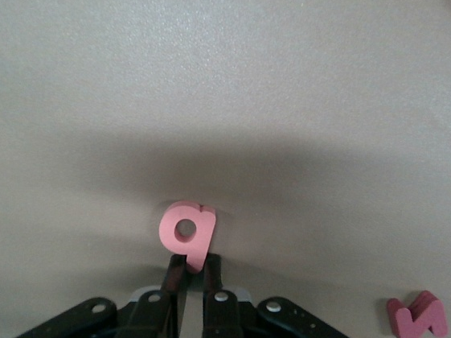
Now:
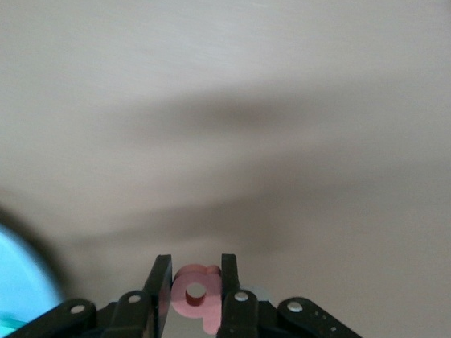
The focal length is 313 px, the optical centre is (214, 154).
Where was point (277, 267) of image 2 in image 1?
[6, 156]
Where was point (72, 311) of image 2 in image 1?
on the gripper
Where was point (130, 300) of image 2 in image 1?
on the gripper
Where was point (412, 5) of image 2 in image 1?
out of view
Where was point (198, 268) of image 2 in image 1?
moved
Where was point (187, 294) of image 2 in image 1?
moved
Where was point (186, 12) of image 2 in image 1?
out of view
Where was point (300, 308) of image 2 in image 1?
on the gripper
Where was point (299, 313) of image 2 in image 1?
on the gripper
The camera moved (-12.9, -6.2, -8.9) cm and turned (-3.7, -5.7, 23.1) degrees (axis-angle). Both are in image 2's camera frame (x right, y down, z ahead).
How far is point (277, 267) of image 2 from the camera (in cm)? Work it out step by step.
In image 1: (6, 156)
Lens distortion: small
With the camera's turn undone = (6, 156) rotated by (3.7, 5.7, -23.1) degrees = (61, 207)
Shift in x = 61 - 277 = -216 px
Pixels from centre = 61 - 214 = -153 px
Depth = (focal length * move right - pixels from centre * move ahead) / shift = (313 * (-12.9) - (-153) * (-8.9)) / (-216) = (-4037.7 - 1361.7) / (-216) = -5399.4 / (-216) = 25.0 cm
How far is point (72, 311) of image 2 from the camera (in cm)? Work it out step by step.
In image 1: it moves with the camera, so can't triangulate
Estimated depth ≈ 10.6 cm
